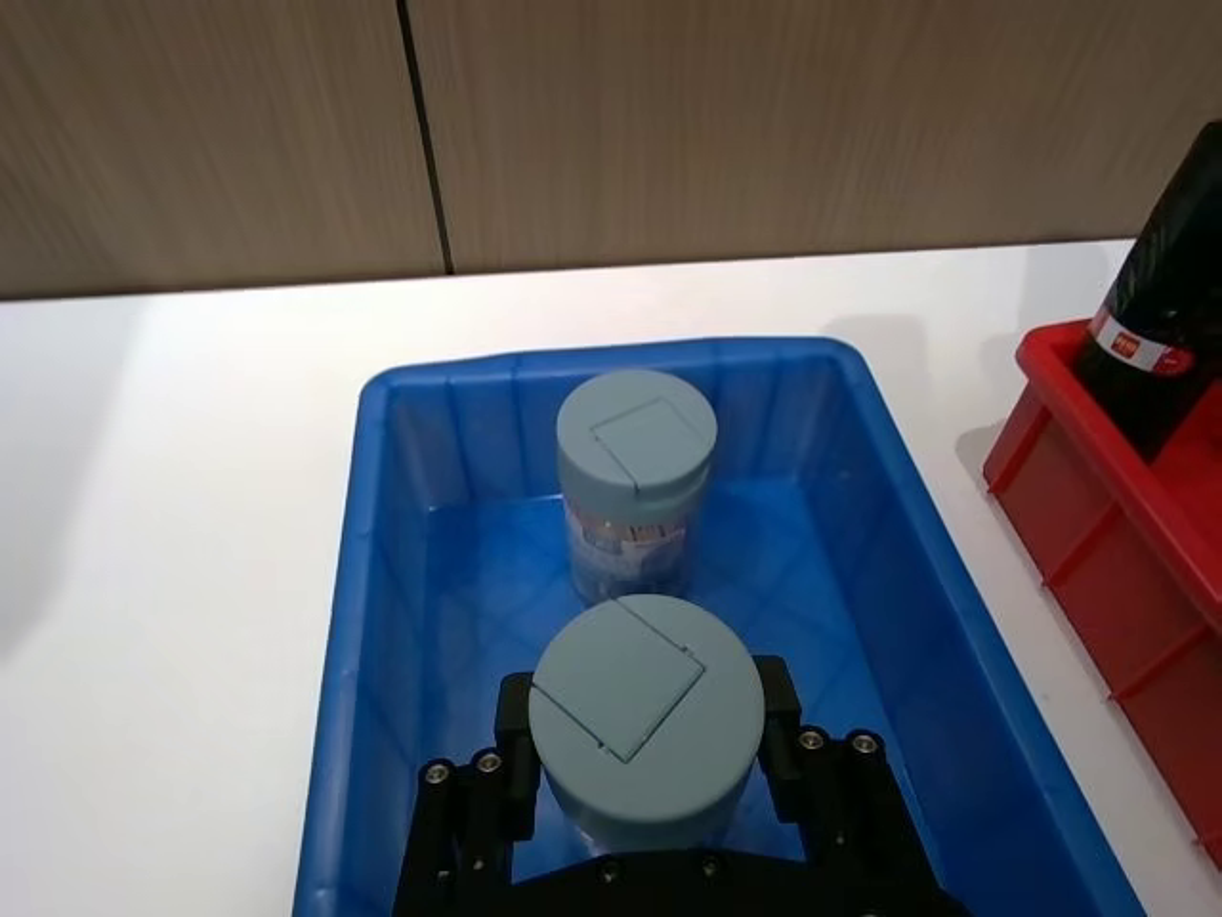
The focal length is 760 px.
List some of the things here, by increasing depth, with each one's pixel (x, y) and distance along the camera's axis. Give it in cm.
black bottle: [1146, 358], 23.9 cm
red plastic bin: [1129, 549], 24.3 cm
blue plastic bin: [820, 541], 29.3 cm

